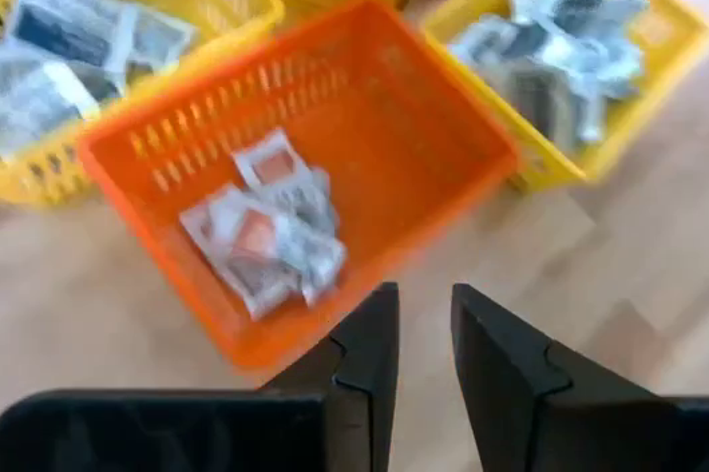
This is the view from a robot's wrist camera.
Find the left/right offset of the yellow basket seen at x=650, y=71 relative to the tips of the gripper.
6 in to the right

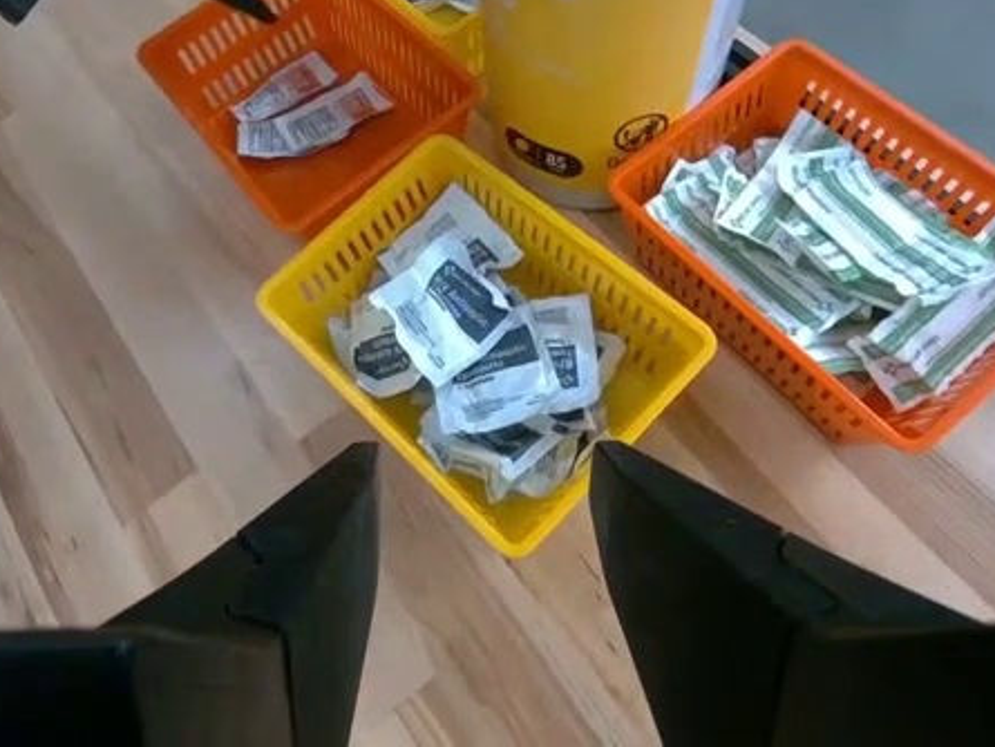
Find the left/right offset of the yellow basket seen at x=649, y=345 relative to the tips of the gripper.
3 in to the right

